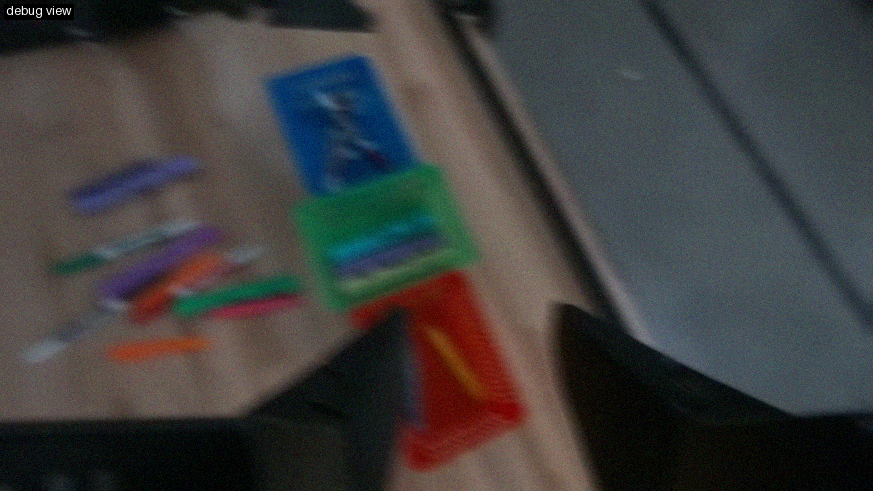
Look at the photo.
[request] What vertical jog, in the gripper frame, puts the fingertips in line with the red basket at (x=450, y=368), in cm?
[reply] down by 21.9
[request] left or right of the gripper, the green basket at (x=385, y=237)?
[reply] left
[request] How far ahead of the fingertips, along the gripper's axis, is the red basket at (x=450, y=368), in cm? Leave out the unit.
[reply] 28.0
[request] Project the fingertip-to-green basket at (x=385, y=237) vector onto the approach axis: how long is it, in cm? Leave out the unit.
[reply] 34.7
